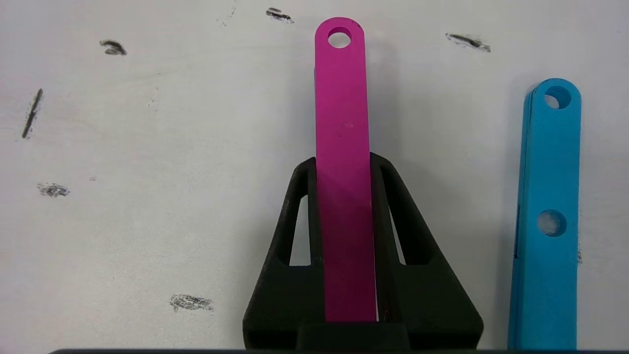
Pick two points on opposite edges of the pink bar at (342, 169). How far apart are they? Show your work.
Actual size ~ 2.0 cm
Opposite edges: (316, 171), (370, 168)
Apparent size = sqrt((370 - 316)**2 + (171 - 168)**2) = 54 px
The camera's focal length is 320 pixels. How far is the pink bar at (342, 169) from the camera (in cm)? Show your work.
Depth = focal length * actual size / apparent size = 320 * 2.0 / 54 = 11.9 cm
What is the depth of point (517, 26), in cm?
14.3
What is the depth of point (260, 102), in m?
0.147
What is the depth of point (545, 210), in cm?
11.8
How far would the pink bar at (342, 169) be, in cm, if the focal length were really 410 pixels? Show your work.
Depth = focal length * actual size / apparent size = 410 * 2.0 / 54 = 15.2 cm
